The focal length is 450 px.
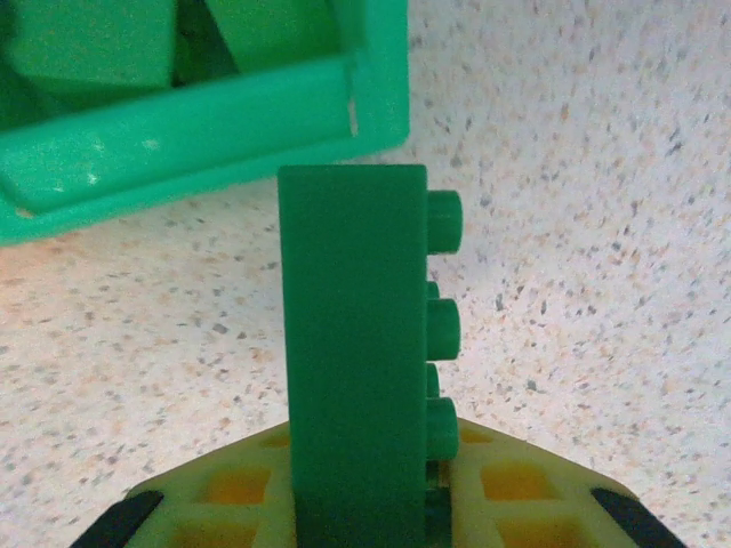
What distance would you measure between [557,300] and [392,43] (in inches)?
4.12

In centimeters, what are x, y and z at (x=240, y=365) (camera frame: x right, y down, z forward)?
(-4.4, 3.0, 15.5)

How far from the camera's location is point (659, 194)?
162 millimetres

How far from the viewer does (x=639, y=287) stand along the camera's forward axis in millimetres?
161

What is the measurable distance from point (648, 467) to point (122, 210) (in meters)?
0.195

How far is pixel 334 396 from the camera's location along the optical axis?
65mm

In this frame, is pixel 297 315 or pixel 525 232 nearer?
pixel 297 315

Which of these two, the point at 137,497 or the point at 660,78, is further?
the point at 660,78

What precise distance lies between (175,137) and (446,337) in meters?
0.086

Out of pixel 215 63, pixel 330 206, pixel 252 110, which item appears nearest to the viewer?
pixel 330 206

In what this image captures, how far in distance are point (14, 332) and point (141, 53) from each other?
105 millimetres

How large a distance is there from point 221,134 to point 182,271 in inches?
2.29

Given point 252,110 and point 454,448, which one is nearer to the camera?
point 454,448

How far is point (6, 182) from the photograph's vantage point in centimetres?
10.8

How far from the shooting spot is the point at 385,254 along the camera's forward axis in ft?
0.205

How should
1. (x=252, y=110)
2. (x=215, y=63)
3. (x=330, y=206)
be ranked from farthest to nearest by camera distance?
(x=215, y=63)
(x=252, y=110)
(x=330, y=206)

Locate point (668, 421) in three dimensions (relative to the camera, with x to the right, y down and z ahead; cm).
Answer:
(11.1, 5.3, 16.2)

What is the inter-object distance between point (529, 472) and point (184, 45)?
0.140m

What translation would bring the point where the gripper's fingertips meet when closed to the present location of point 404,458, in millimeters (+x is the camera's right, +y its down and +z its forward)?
(4, -8, -26)

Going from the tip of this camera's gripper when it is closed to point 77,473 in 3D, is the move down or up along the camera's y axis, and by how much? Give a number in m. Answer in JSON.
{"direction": "down", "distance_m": 0.032}

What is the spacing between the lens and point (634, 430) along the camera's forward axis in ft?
0.531

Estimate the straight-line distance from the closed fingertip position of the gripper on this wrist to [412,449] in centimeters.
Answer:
2.8

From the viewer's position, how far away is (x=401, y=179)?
6.2cm

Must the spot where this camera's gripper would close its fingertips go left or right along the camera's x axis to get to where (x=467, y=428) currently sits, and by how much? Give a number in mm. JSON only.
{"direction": "right", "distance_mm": 18}

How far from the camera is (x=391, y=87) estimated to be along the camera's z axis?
113 mm

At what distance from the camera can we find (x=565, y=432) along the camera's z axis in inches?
6.32

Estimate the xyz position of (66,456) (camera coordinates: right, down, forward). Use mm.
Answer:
(-103, 61, 152)
